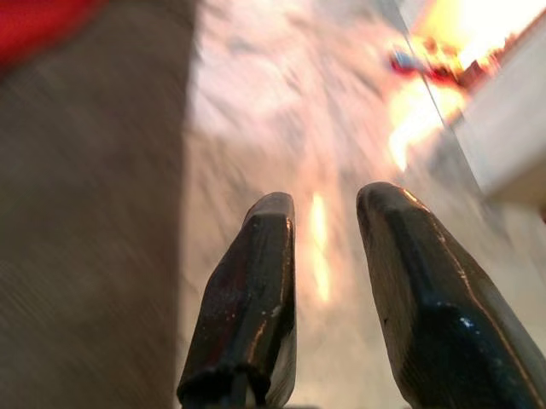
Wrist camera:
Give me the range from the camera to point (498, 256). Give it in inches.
39.0
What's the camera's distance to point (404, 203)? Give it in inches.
2.9
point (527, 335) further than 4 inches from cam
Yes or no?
No.
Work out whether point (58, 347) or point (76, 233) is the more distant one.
point (76, 233)
